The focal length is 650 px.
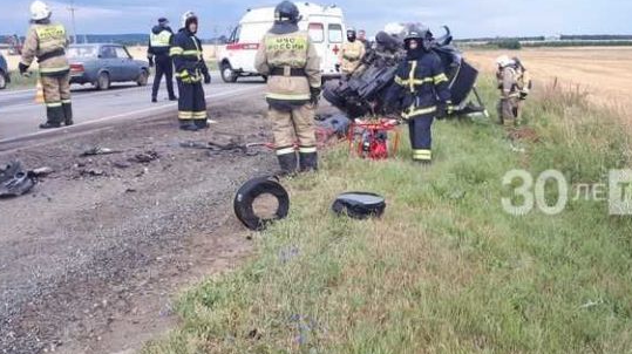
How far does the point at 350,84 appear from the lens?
1011cm

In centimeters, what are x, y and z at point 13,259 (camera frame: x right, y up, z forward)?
(-199, -54, 428)

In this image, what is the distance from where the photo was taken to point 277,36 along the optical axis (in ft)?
21.2

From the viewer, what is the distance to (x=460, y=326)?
3.23 m

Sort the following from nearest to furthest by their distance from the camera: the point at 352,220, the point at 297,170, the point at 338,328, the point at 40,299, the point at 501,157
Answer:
the point at 338,328
the point at 40,299
the point at 352,220
the point at 297,170
the point at 501,157

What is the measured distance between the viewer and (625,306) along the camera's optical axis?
3.86 metres

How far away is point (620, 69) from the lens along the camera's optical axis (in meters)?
34.3

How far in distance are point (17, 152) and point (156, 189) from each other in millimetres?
2283

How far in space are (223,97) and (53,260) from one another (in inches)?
465

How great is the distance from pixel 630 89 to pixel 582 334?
2204 cm

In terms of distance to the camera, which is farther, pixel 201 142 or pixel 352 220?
pixel 201 142

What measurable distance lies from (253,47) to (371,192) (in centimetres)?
1655

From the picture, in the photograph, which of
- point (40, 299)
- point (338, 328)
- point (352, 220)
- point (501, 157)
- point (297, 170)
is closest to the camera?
point (338, 328)

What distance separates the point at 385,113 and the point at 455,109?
223cm

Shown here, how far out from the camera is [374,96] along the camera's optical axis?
9840 millimetres

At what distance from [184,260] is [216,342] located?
1.49 meters

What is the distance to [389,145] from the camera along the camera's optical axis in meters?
8.61

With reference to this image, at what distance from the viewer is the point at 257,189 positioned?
4978mm

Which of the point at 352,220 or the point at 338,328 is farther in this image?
the point at 352,220

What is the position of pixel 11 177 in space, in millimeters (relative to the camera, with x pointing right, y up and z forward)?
(-2878, -6, 6159)

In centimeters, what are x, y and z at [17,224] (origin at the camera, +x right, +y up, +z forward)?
(-233, -37, 509)

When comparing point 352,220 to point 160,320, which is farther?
point 352,220

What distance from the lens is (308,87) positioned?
6.58 meters
